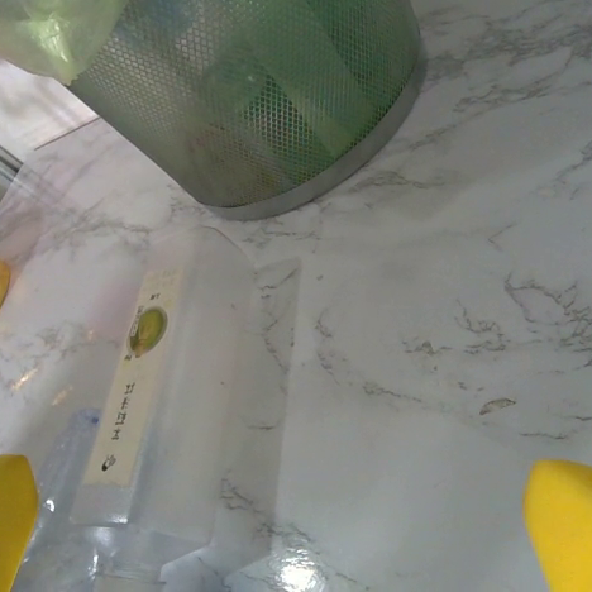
[request] I need the flat pale-labelled bottle at the bin at 252,99. Do I move it left or right in the picture?
[reply] right
[request] Does the flat pale-labelled bottle need to move down or up in the image so that it reaches the bin at 252,99?
[reply] up
[request] Does a 130 mm forward stroke of the gripper leave the fingertips short of the bin at 252,99?
[reply] yes
